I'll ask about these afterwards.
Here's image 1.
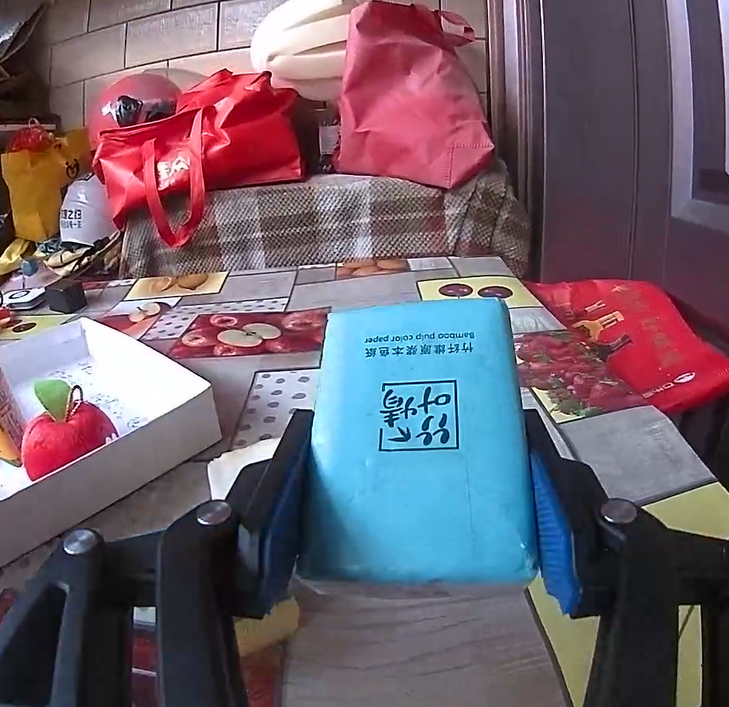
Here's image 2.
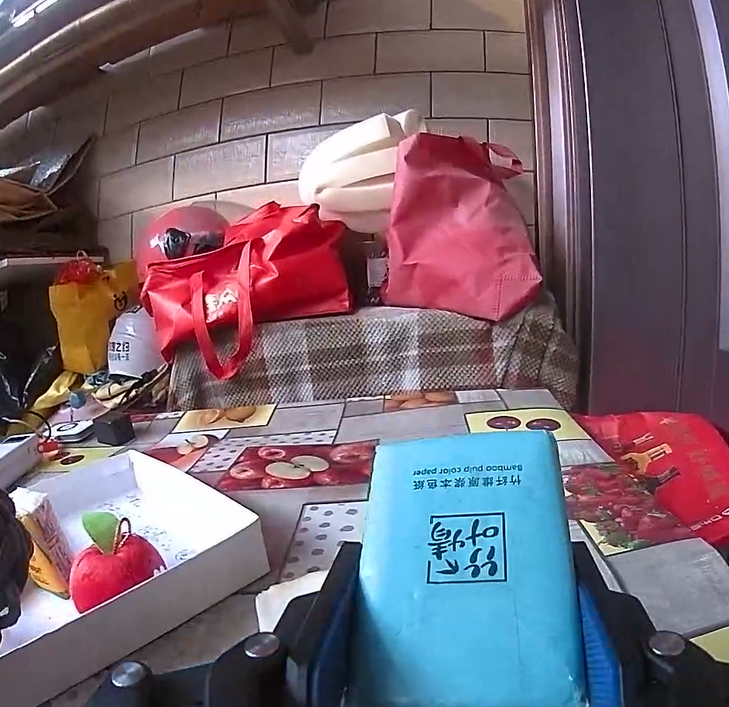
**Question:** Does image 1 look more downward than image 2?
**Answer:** yes

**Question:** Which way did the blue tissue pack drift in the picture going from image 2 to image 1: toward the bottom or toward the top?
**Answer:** toward the top

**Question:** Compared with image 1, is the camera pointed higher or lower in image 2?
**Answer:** higher

